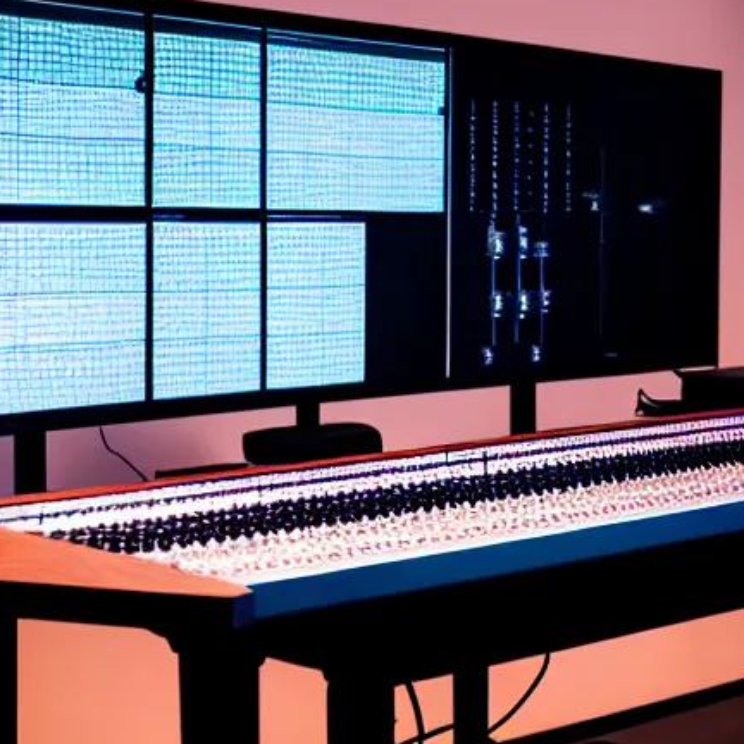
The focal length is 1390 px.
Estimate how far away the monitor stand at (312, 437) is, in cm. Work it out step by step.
Edge pixels: (241, 448), (380, 431)
Real size ≈ 19.4 cm
Size in the image = √((380 - 241)² + (448 - 431)²) = 140 px
Distance from the camera = focal length × real size / size in the image = 1390 × 19.4 / 140 = 192.6 cm
